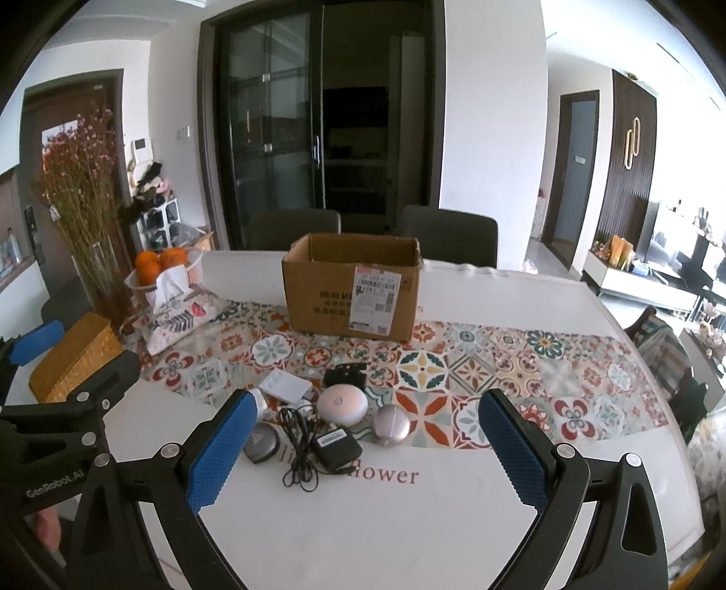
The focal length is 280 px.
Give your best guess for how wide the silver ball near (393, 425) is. approx. 5.0 centimeters
